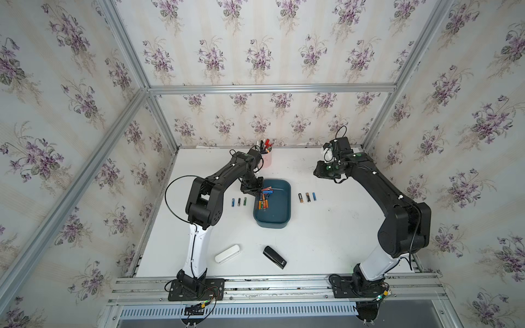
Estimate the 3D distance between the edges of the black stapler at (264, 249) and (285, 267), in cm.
10.4
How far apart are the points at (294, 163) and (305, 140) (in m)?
0.19
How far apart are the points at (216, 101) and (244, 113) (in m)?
0.16
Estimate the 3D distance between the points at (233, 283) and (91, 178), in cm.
61.4
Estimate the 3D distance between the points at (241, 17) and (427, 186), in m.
1.03
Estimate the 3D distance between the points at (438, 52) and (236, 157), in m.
0.88
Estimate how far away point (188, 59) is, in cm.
88.3
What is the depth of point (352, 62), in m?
0.91
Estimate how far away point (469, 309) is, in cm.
66.8
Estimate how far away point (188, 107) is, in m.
1.06
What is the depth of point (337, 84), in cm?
98.2
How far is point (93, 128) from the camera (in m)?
0.69
